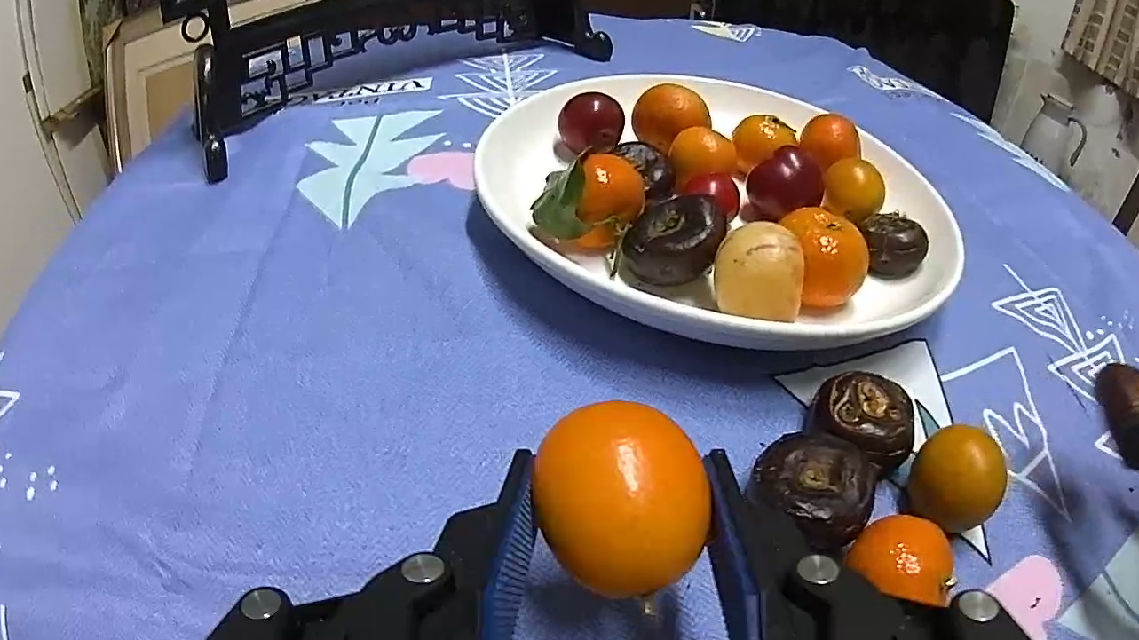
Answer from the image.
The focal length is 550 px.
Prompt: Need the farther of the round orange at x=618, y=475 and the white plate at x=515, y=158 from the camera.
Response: The white plate, I'd say.

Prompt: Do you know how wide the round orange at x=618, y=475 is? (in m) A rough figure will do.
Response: Best guess: 0.04 m.

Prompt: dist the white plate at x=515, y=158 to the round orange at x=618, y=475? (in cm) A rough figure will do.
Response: ~22 cm

